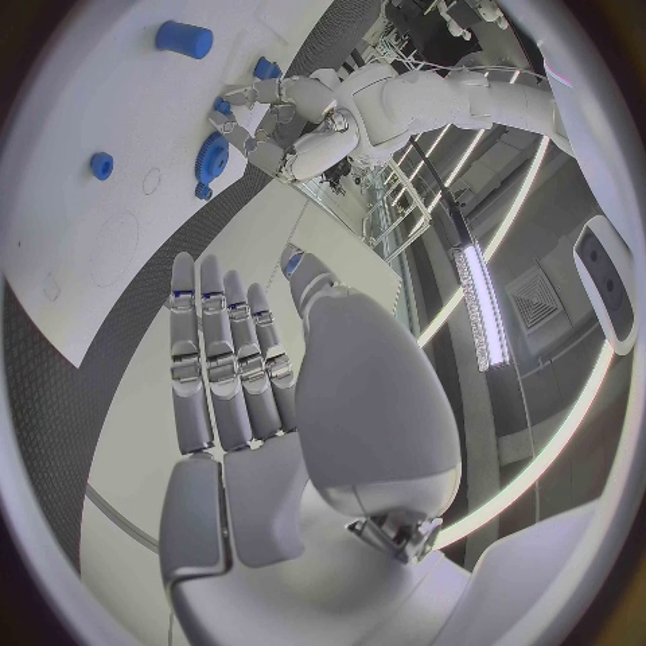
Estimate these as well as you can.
What is the direct line distance between the spot at pixel x=467, y=248 and the gear @ x=211, y=151 (mm)?

The distance is about 759mm.

Of the two, the gear @ x=211, y=151 and the spot at pixel x=341, y=232, which is closest to the camera?

The gear @ x=211, y=151 is closest.

What's the depth to the spot at pixel x=467, y=248 (mm)?

Around 503mm.

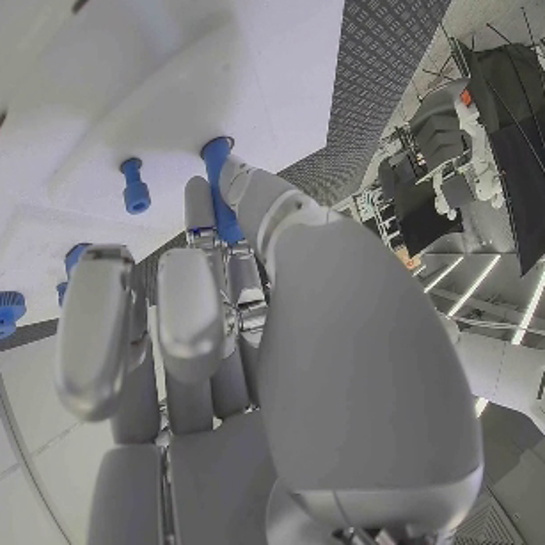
What is the direct line distance between the spot at pixel x=302, y=16 and the spot at pixel x=107, y=201 (mm)?

The distance is about 127mm.

Of the two, the spot at pixel x=112, y=167 and the spot at pixel x=158, y=187, which is closest to the camera?

The spot at pixel x=112, y=167 is closest.

What's the depth to the spot at pixel x=157, y=116 (mm)?

Around 89mm.

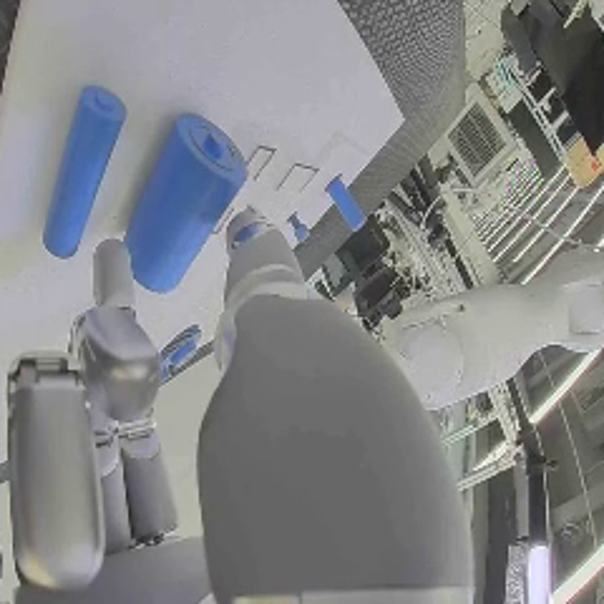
What is the direct line distance between the spot at pixel x=59, y=61 and the board @ x=137, y=18 (mm)?

The distance is about 24mm.

Of the two, the spot at pixel x=383, y=132 and the board @ x=137, y=18, which is closest to the camera?

The board @ x=137, y=18 is closest.

What's the depth to the spot at pixel x=134, y=56 (mm)?

Around 85mm.

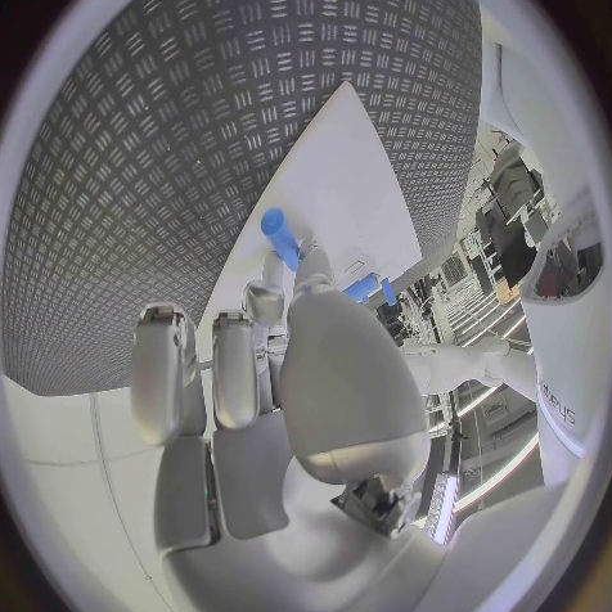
What is the direct line distance between the spot at pixel x=378, y=226 and the board @ x=347, y=178 (mm)?

The distance is about 74mm.

Of the two, the spot at pixel x=336, y=261 and the board @ x=347, y=178, which is closest to the camera?

The board @ x=347, y=178 is closest.

What's the depth to the spot at pixel x=388, y=139 (mm)?

Around 79mm.

